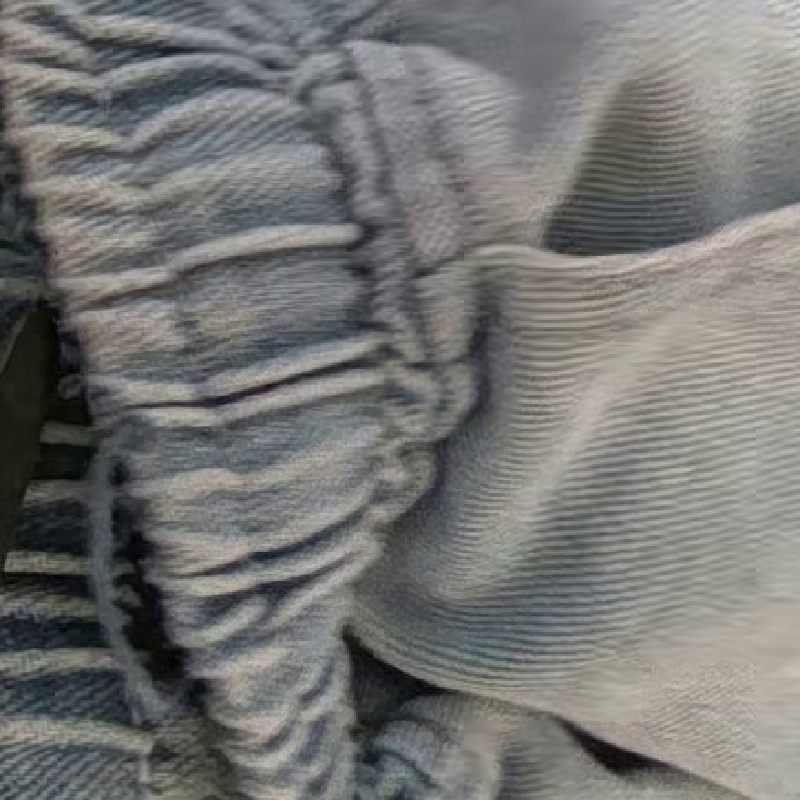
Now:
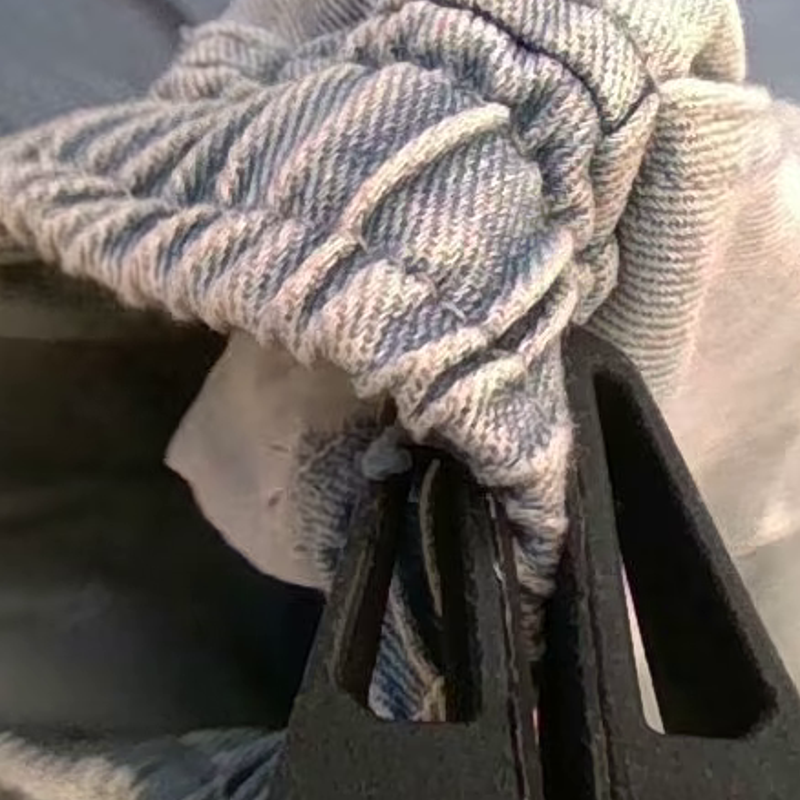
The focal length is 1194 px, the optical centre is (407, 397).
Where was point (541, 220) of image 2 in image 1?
moved
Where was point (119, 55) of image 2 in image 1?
out of view
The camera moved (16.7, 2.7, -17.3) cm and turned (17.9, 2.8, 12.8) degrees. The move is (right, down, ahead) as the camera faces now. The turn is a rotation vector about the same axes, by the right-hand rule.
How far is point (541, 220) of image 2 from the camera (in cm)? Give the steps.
Same point in image 1: it moved, so can't triangulate
Depth ≈ 11.8 cm
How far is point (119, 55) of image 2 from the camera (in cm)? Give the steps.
Same point in image 1: out of view, so can't triangulate
Depth ≈ 47.4 cm
